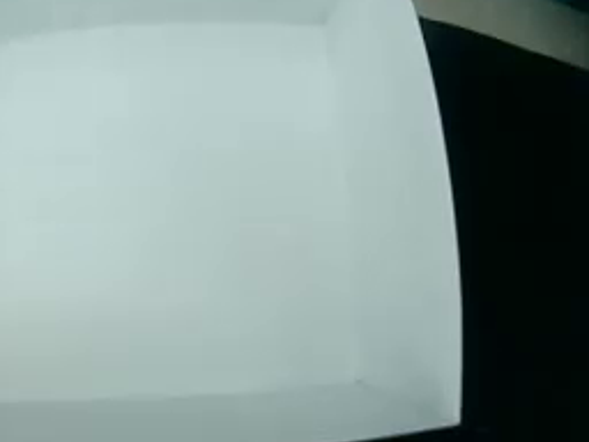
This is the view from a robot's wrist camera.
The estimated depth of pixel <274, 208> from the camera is 357 mm.
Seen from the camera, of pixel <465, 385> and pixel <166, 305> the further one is pixel <465, 385>.
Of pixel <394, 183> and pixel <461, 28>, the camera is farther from pixel <461, 28>.
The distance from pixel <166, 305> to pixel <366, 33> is 233 mm.
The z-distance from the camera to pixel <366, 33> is 311 mm.
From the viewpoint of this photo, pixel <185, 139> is 350 mm away.
